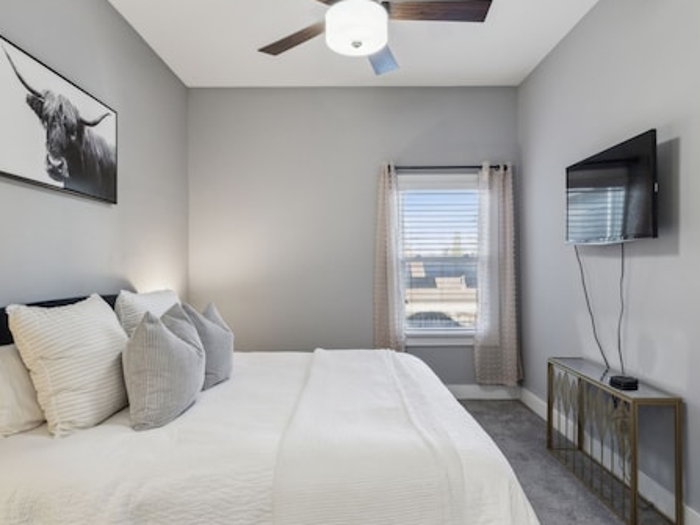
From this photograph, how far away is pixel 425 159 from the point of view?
3.90m

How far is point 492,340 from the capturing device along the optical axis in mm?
3834

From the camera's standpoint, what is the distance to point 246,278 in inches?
152

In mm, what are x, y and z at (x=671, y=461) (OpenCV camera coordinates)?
(1560, 968, 2063)

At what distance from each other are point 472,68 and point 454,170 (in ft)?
2.73

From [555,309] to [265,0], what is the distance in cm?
291

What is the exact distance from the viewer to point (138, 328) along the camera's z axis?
5.33 ft

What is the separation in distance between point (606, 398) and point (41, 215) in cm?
300

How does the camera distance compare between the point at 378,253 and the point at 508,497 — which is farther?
the point at 378,253

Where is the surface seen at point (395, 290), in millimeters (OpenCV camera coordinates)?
(403, 253, 3806)

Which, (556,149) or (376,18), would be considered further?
(556,149)

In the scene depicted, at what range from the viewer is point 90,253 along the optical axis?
93.1 inches

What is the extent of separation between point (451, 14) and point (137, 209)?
2268 millimetres

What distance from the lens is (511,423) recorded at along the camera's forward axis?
3282 mm

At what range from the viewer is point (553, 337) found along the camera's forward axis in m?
3.28

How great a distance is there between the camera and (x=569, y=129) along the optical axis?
10.0ft

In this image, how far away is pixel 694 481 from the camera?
193 cm

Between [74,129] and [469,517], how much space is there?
247 centimetres

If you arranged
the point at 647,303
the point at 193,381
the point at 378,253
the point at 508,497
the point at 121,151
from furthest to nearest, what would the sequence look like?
the point at 378,253, the point at 121,151, the point at 647,303, the point at 193,381, the point at 508,497

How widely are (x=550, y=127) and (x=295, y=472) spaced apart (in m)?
3.16

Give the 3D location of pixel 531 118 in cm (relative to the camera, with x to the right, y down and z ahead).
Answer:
(153, -121, 364)

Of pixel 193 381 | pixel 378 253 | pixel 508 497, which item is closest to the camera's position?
pixel 508 497

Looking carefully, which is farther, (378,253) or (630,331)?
(378,253)
